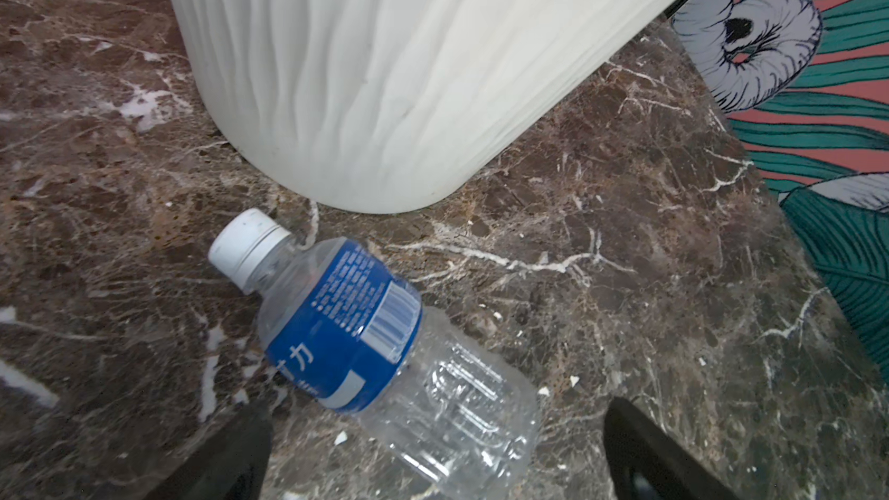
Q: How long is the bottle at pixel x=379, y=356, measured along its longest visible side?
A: Roughly 16.2cm.
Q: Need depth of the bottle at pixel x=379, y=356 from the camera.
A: Roughly 14.2cm.
